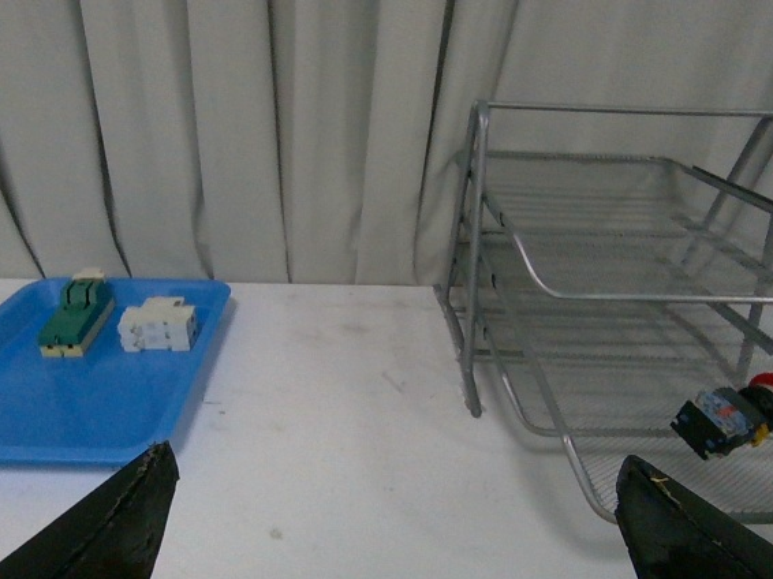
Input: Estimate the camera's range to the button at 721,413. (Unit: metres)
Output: Somewhere near 0.325 metres.
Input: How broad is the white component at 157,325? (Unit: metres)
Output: About 0.080 metres, judging by the image.
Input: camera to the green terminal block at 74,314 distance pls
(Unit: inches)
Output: Approximately 23.8 inches.
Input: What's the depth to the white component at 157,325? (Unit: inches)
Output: Looks like 22.8 inches.
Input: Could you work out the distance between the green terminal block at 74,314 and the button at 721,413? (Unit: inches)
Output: About 23.5 inches apart.
